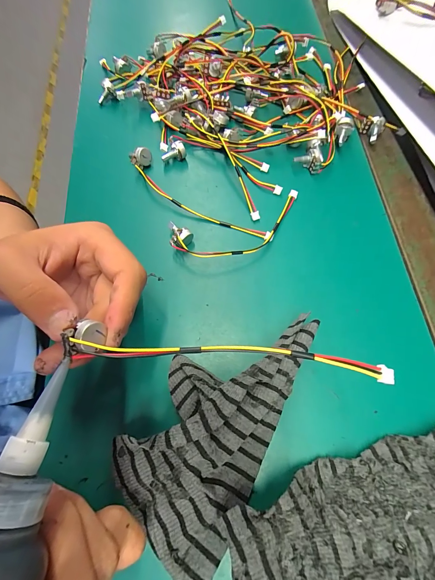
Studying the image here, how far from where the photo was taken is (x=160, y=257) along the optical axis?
249mm

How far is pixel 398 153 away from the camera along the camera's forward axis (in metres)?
0.27

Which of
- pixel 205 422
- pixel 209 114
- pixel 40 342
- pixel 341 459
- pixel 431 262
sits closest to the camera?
pixel 205 422

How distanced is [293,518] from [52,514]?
0.13m

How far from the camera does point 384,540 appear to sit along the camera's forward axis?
0.16 metres

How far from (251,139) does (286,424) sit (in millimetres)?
255

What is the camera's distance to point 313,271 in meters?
0.24

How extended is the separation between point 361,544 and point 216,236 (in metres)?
0.23

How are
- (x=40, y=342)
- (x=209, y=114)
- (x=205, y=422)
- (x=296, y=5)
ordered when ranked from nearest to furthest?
(x=205, y=422) < (x=209, y=114) < (x=40, y=342) < (x=296, y=5)

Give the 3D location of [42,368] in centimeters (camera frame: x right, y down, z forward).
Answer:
(-9.5, 4.3, 14.7)

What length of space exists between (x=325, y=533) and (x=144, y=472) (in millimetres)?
113

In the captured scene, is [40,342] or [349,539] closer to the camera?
[349,539]

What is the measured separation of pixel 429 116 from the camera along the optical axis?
10.29 inches

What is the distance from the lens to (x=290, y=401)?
0.20m

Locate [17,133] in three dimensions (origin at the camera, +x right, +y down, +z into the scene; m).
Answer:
(-1.230, -0.960, 1.661)

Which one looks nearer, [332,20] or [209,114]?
[209,114]

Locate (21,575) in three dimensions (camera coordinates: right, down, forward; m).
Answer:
(-0.064, 0.094, 0.089)

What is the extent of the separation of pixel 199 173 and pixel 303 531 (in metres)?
0.29

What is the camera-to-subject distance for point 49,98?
58.86 inches

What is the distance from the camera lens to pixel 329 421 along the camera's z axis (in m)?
0.20

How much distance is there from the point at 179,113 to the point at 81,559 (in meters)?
0.34

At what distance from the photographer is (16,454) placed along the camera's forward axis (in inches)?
4.03

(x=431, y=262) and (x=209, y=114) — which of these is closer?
(x=431, y=262)
